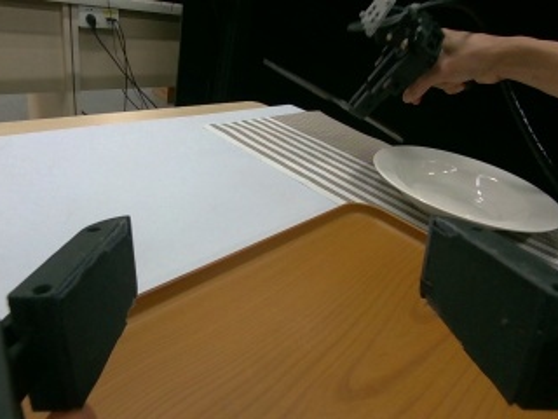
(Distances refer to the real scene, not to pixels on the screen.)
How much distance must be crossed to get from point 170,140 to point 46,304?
46.3 cm

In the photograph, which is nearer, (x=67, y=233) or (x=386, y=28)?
(x=67, y=233)

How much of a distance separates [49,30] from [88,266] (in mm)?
1763

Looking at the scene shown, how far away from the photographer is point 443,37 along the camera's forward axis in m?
0.441

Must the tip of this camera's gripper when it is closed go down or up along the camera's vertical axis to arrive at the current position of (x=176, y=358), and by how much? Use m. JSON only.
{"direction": "down", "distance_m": 0.079}

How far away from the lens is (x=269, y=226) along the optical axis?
36.4 cm

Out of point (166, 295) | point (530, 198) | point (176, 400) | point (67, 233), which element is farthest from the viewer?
point (530, 198)

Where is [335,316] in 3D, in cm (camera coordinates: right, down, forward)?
(4.0, 7.7, 27.4)

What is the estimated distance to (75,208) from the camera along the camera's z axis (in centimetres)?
32.1

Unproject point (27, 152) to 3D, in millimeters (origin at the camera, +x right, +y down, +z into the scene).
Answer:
(-272, -61, 387)

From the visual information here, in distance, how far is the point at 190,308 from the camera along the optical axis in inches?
9.82

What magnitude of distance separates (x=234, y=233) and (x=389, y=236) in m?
0.156

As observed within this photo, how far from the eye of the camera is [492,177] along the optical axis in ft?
1.694

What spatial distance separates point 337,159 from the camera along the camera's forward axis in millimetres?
555

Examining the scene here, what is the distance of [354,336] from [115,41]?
1.732 metres

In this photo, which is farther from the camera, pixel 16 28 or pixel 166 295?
pixel 16 28

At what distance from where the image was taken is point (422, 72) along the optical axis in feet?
1.511

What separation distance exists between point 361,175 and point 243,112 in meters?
0.259

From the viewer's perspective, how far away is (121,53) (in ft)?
5.334

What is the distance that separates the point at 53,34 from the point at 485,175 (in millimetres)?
1626

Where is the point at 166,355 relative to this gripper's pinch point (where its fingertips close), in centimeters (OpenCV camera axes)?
(-6.6, 7.7, 10.1)

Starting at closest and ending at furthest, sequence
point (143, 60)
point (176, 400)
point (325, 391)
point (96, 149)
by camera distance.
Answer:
1. point (176, 400)
2. point (325, 391)
3. point (96, 149)
4. point (143, 60)

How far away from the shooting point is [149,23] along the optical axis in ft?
5.391

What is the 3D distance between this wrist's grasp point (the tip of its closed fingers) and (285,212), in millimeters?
281

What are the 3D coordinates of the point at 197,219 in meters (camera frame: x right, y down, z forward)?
(-0.076, 0.009, 0.351)

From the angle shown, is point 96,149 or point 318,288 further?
point 96,149

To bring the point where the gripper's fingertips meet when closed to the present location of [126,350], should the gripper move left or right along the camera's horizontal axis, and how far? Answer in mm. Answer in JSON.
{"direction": "left", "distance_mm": 89}
